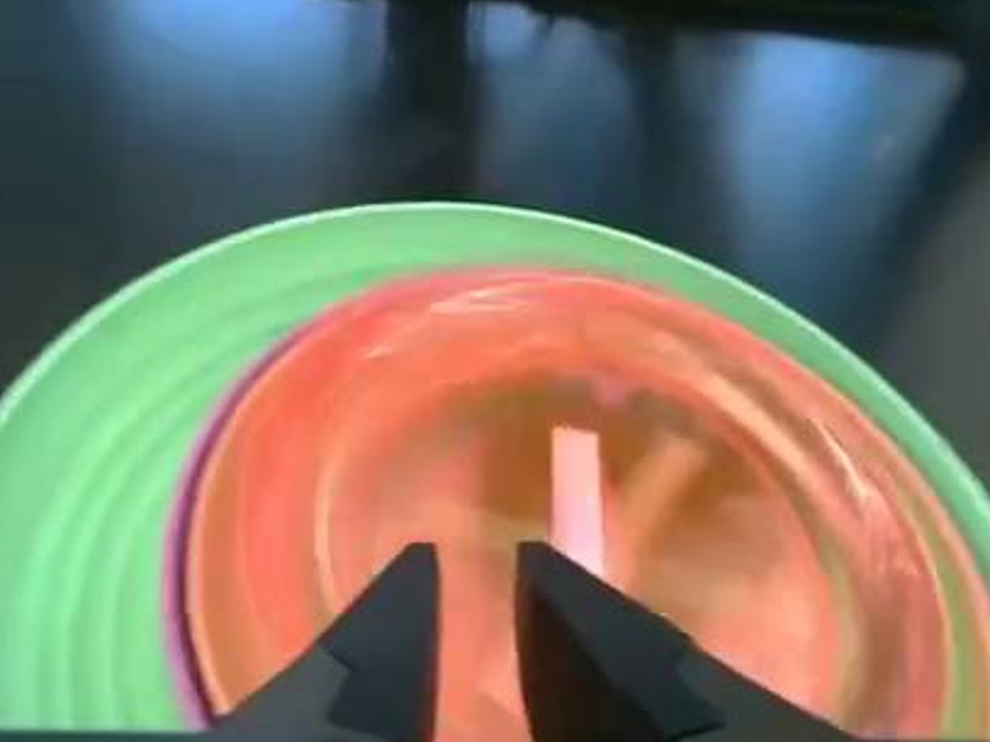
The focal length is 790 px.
Using the gripper's own axes, the move from the fingertips to the green plate at (15, 638) is 0.096 m to the left, 0.047 m down and 0.052 m forward.
